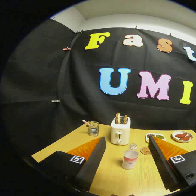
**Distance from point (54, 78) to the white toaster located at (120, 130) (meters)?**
Just about 0.93 meters.

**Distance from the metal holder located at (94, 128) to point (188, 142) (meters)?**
Just about 0.76 meters.

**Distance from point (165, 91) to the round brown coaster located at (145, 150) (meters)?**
Just about 0.68 meters.

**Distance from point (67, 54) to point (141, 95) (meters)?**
Just about 1.05 meters.

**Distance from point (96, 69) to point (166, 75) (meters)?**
Just about 0.73 meters.

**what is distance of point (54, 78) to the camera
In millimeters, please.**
It's roughly 936 millimeters from the lens.

